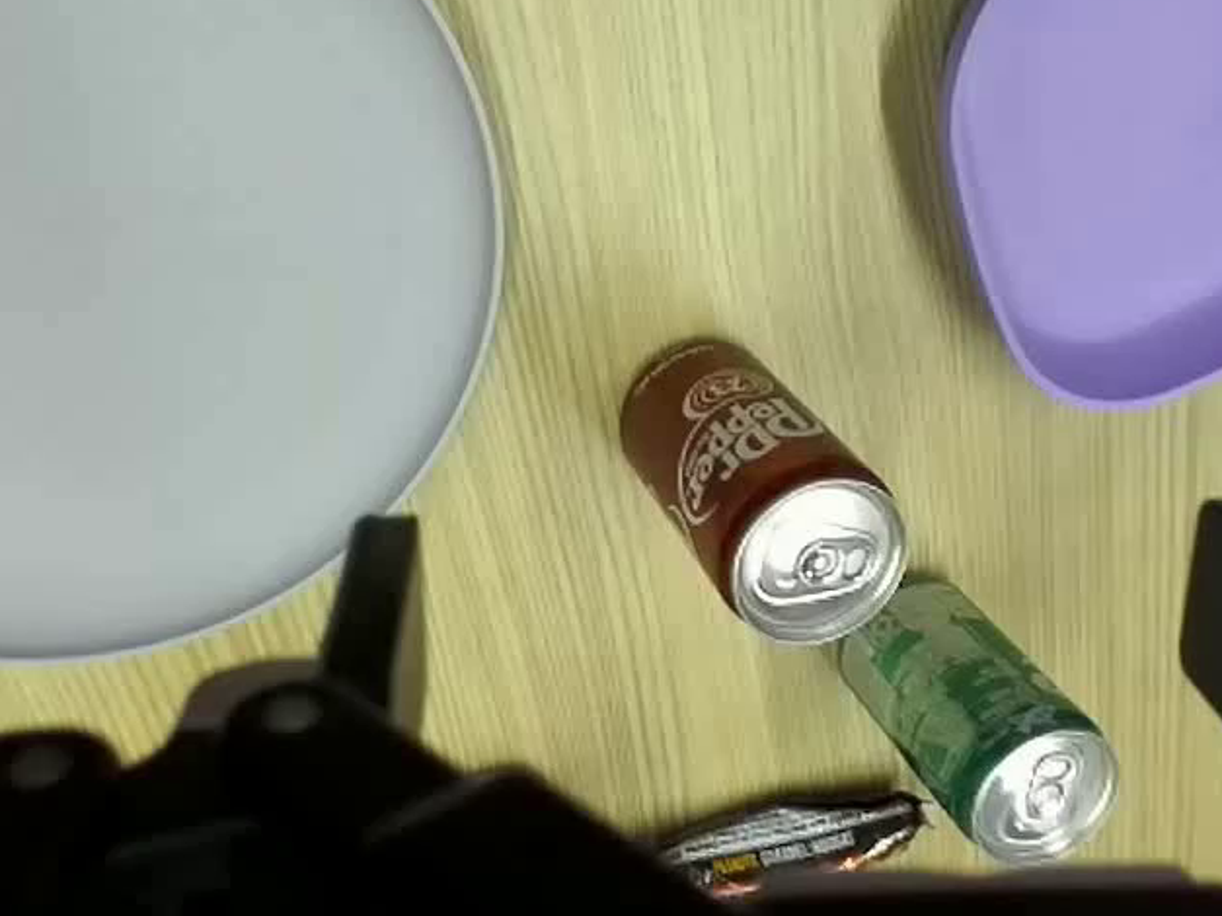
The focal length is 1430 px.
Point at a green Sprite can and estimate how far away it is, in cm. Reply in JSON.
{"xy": [1006, 749], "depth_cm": 45.2}
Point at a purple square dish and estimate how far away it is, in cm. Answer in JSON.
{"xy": [1205, 76], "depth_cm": 48.5}
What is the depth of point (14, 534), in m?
0.45
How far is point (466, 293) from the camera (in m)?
0.45
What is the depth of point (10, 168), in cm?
40.7
